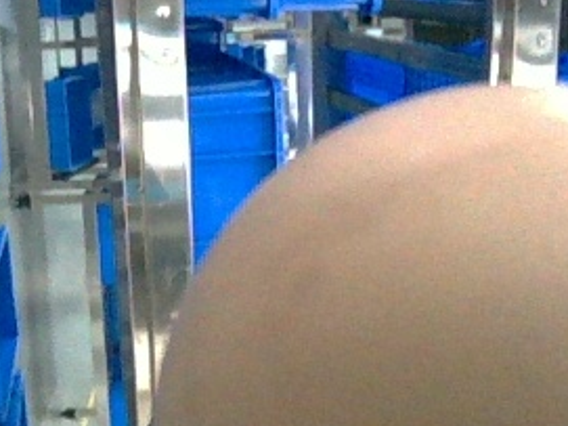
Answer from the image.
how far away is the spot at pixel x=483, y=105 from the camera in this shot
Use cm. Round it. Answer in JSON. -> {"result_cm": 8}
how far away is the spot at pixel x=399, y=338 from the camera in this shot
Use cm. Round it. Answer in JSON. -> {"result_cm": 7}
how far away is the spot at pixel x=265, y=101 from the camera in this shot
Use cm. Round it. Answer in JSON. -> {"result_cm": 142}
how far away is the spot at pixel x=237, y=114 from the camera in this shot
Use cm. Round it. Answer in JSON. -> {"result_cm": 143}
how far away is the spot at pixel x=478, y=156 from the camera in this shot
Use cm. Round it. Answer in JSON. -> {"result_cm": 8}
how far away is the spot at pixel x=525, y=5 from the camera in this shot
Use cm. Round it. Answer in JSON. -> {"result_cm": 121}
